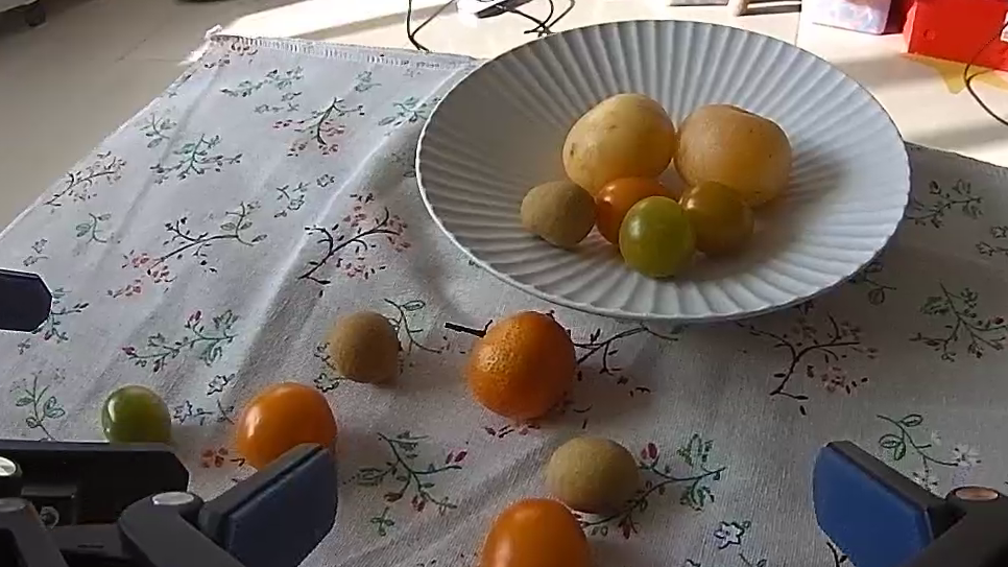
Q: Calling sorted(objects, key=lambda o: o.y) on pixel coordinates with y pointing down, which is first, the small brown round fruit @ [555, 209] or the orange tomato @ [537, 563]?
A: the small brown round fruit
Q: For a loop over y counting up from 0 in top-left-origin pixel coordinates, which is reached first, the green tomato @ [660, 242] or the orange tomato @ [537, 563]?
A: the green tomato
